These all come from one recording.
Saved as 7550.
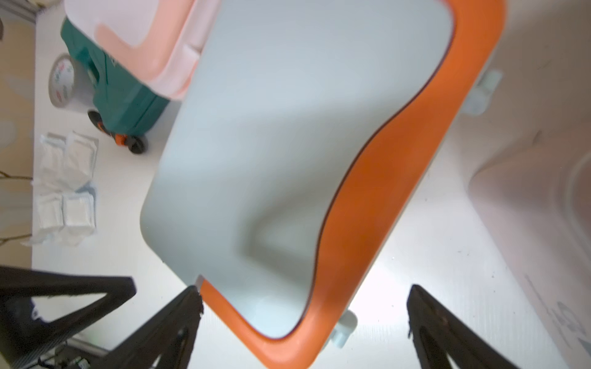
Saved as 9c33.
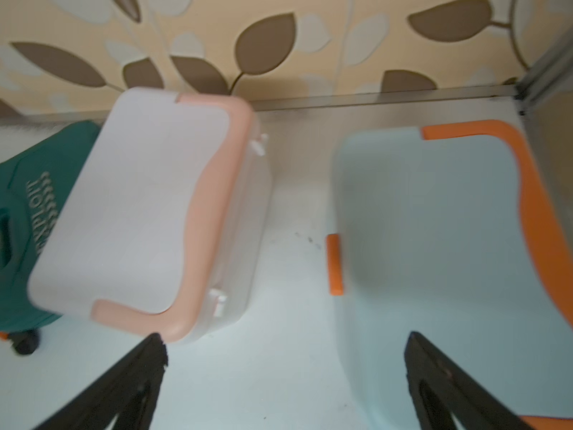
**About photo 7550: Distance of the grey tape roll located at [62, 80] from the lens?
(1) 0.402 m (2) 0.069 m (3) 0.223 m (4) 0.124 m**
1

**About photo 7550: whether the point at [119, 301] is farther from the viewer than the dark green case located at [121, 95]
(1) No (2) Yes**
1

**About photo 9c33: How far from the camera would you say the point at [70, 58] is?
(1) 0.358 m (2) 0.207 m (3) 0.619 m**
1

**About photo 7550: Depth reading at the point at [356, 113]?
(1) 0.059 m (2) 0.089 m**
2

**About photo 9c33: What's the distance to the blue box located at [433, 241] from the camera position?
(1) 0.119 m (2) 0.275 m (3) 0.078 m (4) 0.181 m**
4

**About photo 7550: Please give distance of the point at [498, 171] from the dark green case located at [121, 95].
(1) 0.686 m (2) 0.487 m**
2

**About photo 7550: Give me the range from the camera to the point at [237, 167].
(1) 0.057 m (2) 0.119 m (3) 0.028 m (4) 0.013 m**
2

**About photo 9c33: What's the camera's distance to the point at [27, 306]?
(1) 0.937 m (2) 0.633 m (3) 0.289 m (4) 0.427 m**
3

